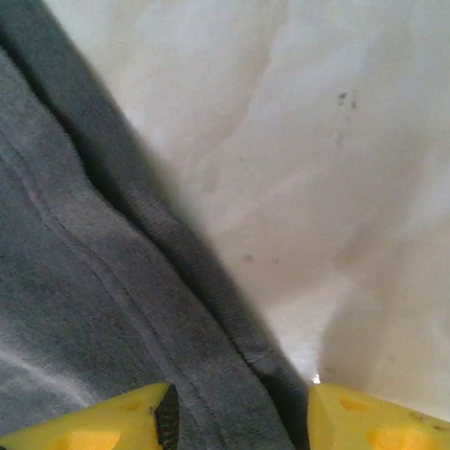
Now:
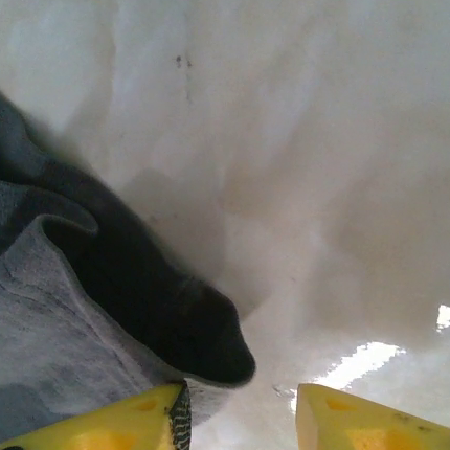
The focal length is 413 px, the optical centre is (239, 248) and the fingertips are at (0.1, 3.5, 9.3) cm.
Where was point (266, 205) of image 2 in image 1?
[389, 276]
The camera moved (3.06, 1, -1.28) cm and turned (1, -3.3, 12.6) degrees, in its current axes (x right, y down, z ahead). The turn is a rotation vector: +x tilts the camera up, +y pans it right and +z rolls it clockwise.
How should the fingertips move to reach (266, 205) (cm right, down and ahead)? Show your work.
Match in image 1: (389, 276)
Lens distortion: small
Corrected for the turn = (389, 276) rotated by (-1, 3.3, -12.6) degrees = (420, 247)
Shift in x = 420 - 266 = 154 px
Pixels from centre = 420 - 239 = 181 px
Depth = (focal length * move right - pixels from centre * move ahead) / shift = (413 * 3.06 - 181 * (-1.28)) / 154 = (1263.78 - (-231.68)) / 154 = 1495.46 / 154 = 9.7 cm
Right of the camera = (x - centre x) * depth / focal length = (266 - 239) * 9.7 / 413 = 0.6 cm
Down from the camera = (y - centre y) * depth / focal length = (205 - 248) * 9.7 / 413 = -1.0 cm
Offset = (right, down, depth) - fingertips = (0.6, -1.0, 9.7) - (0.1, 3.5, 9.3) = (0.5, -4.5, 0.4) cm
Is that point where the fingertips would close? no
